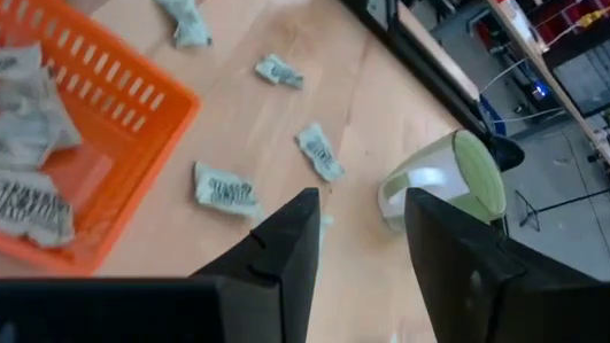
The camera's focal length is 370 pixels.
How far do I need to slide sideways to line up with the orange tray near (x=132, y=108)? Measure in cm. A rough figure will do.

left by 13 centimetres

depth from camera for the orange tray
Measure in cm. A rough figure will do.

22 centimetres

